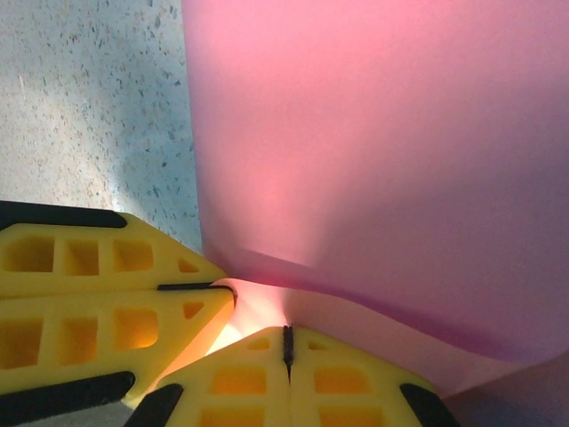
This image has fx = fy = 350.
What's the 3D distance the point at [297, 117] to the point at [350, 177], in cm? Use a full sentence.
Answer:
The real-world distance between the point at [297, 117] and the point at [350, 177] is approximately 1.9 cm.
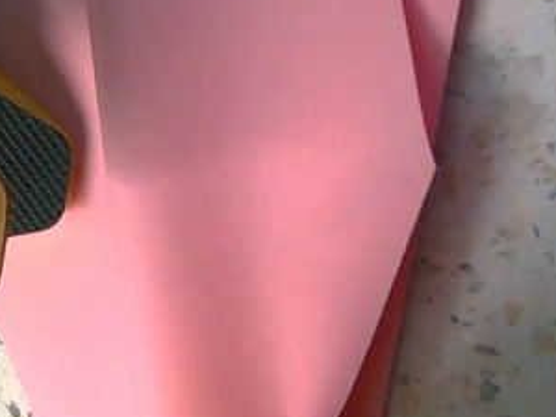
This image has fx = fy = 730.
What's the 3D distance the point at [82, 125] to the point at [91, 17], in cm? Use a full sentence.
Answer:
The real-world distance between the point at [82, 125] and the point at [91, 17] is approximately 1.7 cm.
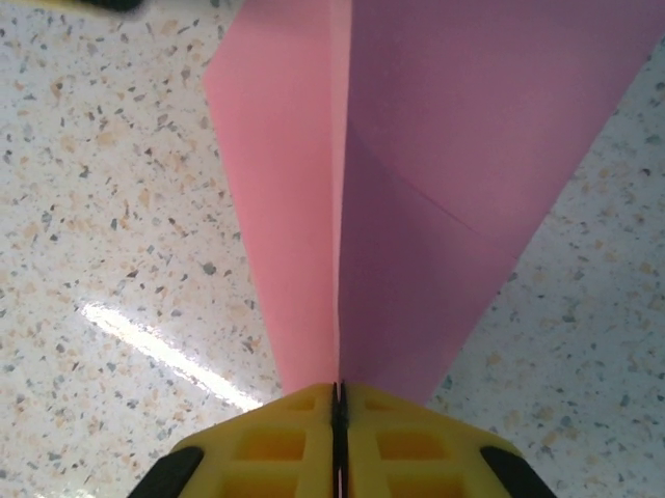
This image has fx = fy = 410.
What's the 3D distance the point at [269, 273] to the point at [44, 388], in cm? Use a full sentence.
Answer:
The real-world distance between the point at [269, 273] and the point at [44, 388] is approximately 7.8 cm.
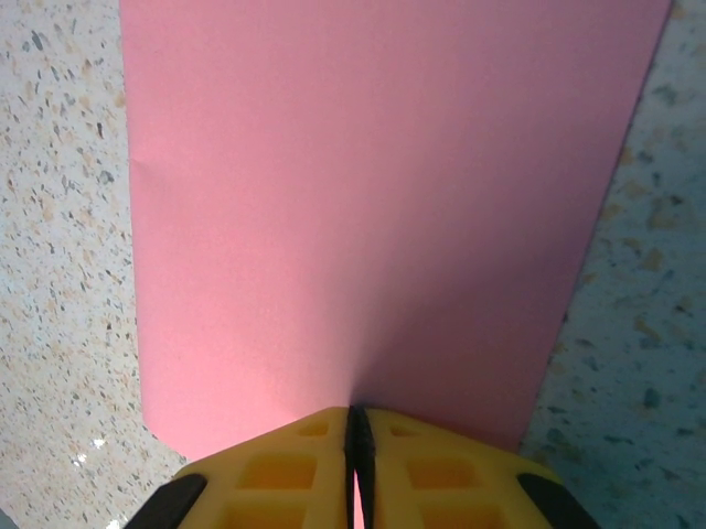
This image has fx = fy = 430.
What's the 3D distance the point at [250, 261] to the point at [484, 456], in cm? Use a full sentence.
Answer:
The real-world distance between the point at [250, 261] and the point at [484, 456] is approximately 5.9 cm.
